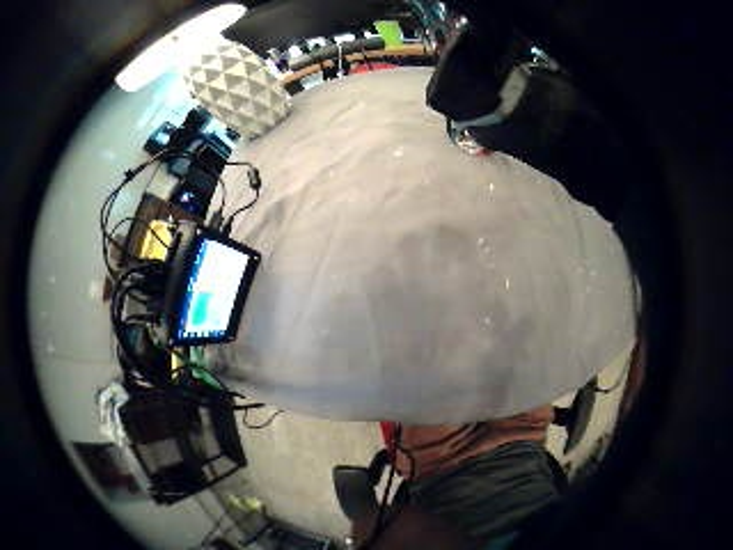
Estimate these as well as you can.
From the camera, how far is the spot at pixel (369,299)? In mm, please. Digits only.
129
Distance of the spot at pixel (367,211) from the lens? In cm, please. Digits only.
14.4
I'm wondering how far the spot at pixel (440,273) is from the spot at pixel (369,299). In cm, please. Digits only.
5.4
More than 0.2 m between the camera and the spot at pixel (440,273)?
No.
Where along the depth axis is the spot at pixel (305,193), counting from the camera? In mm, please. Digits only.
183
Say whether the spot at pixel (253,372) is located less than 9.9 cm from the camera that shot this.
No.
